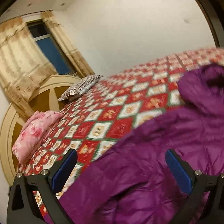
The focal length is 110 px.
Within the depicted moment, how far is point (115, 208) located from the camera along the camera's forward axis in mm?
113

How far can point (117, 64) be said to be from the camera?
169.2cm

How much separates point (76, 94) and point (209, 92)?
1.160 metres

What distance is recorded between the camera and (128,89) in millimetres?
577

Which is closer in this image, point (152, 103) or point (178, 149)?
point (178, 149)

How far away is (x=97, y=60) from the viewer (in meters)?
1.742

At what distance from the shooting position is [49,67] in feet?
4.120

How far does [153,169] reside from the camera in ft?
0.452

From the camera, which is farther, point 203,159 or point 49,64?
point 49,64

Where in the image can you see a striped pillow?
[80,88]

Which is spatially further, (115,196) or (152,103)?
(152,103)

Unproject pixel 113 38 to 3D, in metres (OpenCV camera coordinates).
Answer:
(0.005, -1.195, 1.415)

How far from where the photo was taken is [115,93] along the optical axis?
0.623 metres

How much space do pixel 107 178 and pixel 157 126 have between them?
0.147 m

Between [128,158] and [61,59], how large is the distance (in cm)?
192.1

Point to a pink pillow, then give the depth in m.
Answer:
(33, 134), 0.608 m

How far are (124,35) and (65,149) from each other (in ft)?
5.550

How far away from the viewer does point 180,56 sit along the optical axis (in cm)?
69.2

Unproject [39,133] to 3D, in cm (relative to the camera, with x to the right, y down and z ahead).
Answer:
(-54.8, 15.2, 64.1)
